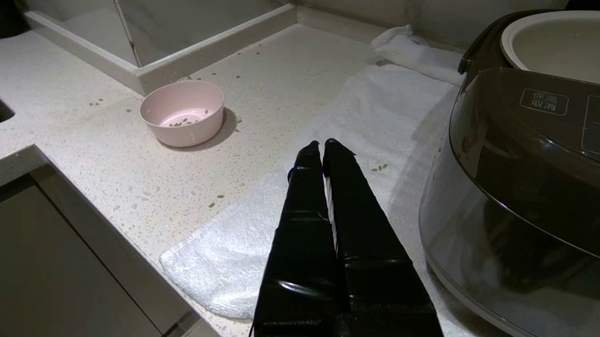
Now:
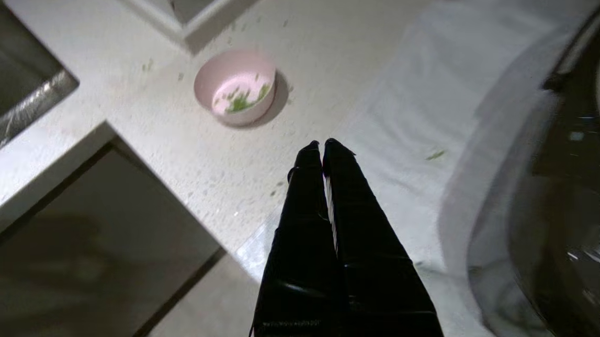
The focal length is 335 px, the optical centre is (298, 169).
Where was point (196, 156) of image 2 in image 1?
[131, 174]
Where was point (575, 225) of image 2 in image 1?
[506, 94]
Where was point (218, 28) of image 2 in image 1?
[174, 77]
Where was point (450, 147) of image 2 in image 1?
[392, 161]
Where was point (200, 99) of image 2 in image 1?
[144, 119]
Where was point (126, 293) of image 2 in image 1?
out of view
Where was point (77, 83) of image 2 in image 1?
[11, 115]
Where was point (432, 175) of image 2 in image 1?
[377, 183]
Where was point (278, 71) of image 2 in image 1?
[226, 108]
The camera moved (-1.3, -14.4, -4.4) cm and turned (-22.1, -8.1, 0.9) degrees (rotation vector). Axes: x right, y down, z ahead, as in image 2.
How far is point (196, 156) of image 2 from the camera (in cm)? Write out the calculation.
Match in image 1: (131, 174)
Lens distortion: small
Without the rotation = (131, 174) rotated by (22.1, 8.1, -0.9) degrees = (177, 45)
Parallax in y = 45 − 156 = -111 px
Pixels from centre = 45 − 169 = -124 px
Depth = (focal length × move down − pixels from centre × move ahead) / parallax = (335 × (-14.4) − (-124) × (-4.4)) / (-111) = (-4824 − 545.6) / (-111) = -5369.6 / (-111) = 48.4 cm
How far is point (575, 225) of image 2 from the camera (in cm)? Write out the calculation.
Match in image 1: (506, 94)
Lens distortion: small
Without the rotation = (506, 94) rotated by (22.1, 8.1, -0.9) degrees = (630, -90)
Parallax in y = -90 − 225 = -315 px
Pixels from centre = -90 − 169 = -259 px
Depth = (focal length × move down − pixels from centre × move ahead) / parallax = (335 × (-14.4) − (-259) × (-4.4)) / (-315) = (-4824 − 1139.6) / (-315) = -5963.6 / (-315) = 18.9 cm
